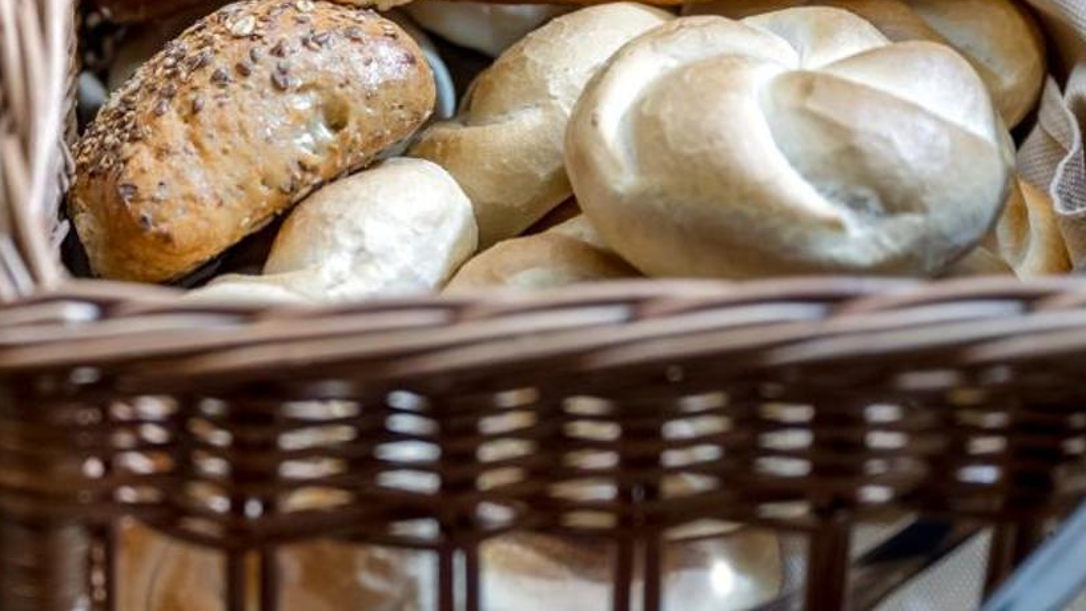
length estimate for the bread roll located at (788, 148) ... 9.9 cm
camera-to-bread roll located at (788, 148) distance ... 66.7 cm
